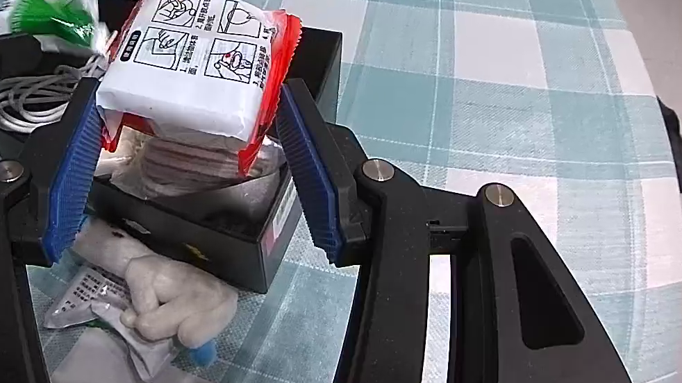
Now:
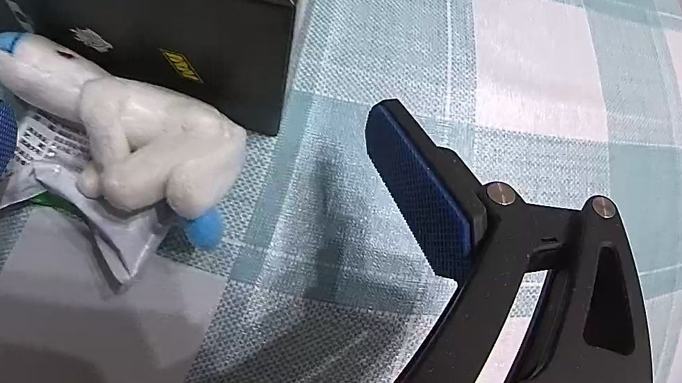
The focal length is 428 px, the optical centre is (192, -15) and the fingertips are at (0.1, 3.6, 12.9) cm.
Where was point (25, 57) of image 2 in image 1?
[89, 236]
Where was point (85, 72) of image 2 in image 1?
[131, 249]
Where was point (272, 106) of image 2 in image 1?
[258, 280]
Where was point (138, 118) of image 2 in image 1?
[164, 285]
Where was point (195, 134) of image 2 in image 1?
[200, 299]
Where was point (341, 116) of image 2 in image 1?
[316, 281]
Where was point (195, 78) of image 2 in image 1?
[207, 259]
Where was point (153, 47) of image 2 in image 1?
[177, 240]
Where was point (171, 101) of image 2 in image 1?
[187, 276]
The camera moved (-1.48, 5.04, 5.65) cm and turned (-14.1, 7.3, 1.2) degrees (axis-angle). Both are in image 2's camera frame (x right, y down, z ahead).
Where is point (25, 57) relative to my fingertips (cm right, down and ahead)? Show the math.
Match in image 1: (89, 236)
Lens distortion: too large to triangulate
Depth ≈ 12.8 cm
Right of the camera ≈ -5.3 cm
Down from the camera ≈ 2.3 cm
Offset = (right, down, depth) - fingertips = (-5.3, 2.3, 12.8) - (0.1, 3.6, 12.9) = (-5.4, -1.3, -0.1) cm
Is that point where the fingertips would close? no
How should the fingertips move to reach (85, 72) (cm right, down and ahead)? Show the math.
Match in image 1: (131, 249)
Lens distortion: too large to triangulate
Depth ≈ 12.8 cm
Right of the camera = (x - centre x) · depth / focal length = (85 - 192) · 12.8 / 428 = -3.2 cm
Down from the camera = (y - centre y) · depth / focal length = (72 - (-15)) · 12.8 / 428 = 2.6 cm
Offset = (right, down, depth) - fingertips = (-3.2, 2.6, 12.8) - (0.1, 3.6, 12.9) = (-3.3, -1.0, -0.1) cm
Is that point where the fingertips would close? maybe
